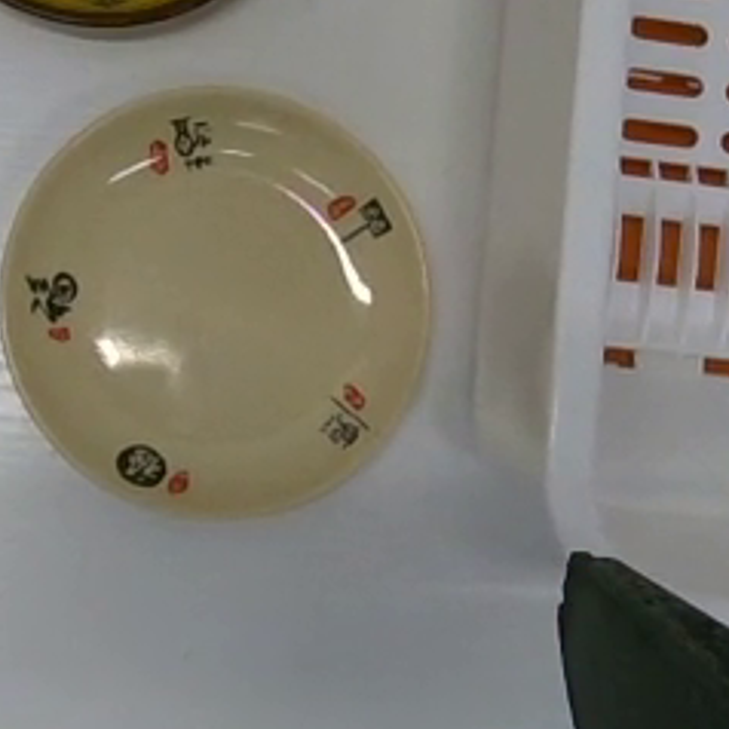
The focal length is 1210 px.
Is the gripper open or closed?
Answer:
Can't tell; only one dark part is visible.
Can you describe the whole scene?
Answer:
A round cream plate decorated with small black and red motifs around its rim lies on a white surface. To its right is a white plastic rack or basket with slots through which orange-brown shows. The edge of a yellow item with a dark rim appears at the top left, and a dark gripper part is visible at the bottom right.
From this photo, how wide is the cream plate @ (215, 295)? Tell me briefly.
Answer:
15.2 cm
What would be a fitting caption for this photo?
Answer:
A cream plate with black and red designs sits on a white surface beside a white slotted rack.
